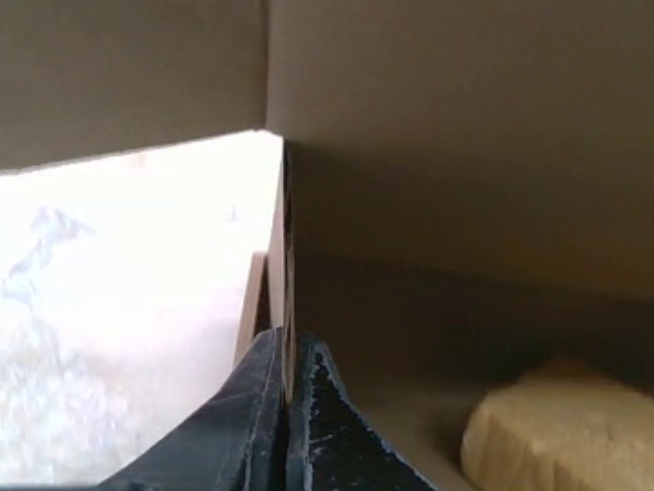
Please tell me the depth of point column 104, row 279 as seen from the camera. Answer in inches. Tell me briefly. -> About 12.6 inches.
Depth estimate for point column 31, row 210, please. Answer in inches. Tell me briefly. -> Estimated at 13.3 inches.
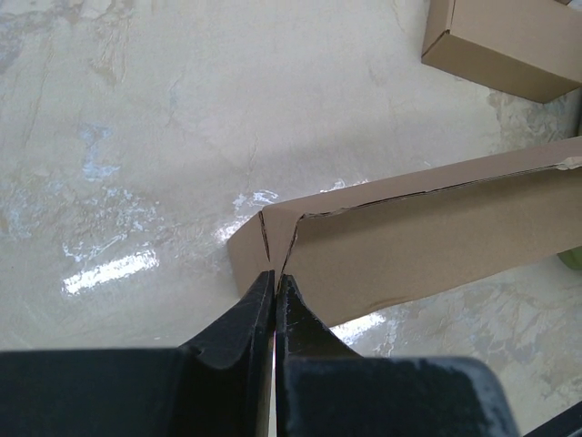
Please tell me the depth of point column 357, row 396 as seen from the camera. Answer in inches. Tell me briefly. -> About 1.2 inches.
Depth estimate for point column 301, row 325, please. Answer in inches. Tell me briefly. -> Estimated at 3.5 inches.
